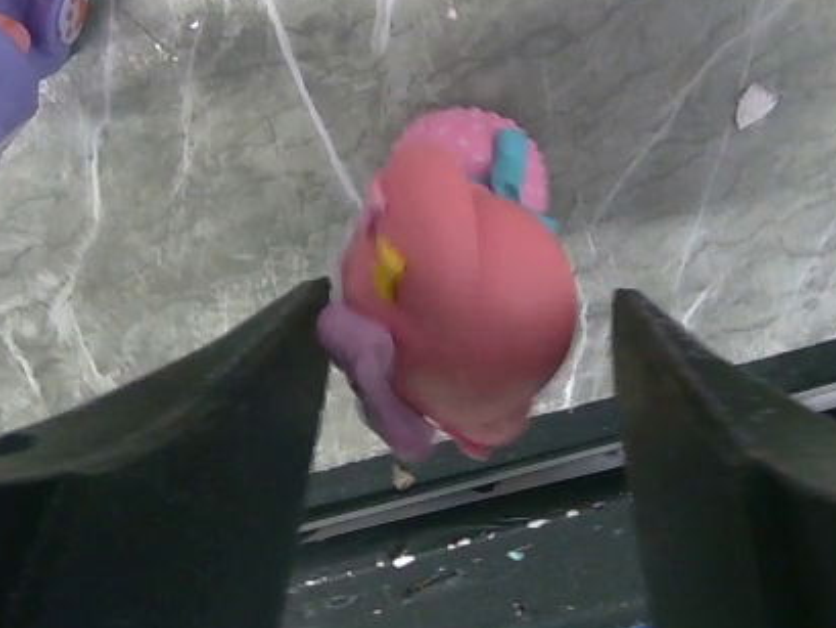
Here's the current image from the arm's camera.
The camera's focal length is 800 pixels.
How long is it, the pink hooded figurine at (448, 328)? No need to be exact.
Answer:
Approx. 61 millimeters
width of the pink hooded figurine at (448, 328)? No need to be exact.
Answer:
Approx. 39 millimeters
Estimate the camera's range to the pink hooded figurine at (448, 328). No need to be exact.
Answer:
Approx. 121 millimeters
